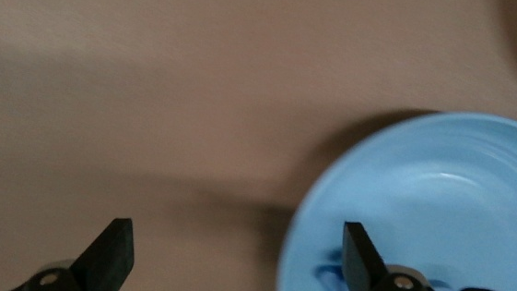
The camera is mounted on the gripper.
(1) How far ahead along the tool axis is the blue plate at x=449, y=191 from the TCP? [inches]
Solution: 2.2 inches
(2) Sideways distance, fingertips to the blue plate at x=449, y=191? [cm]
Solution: right by 12.7 centimeters
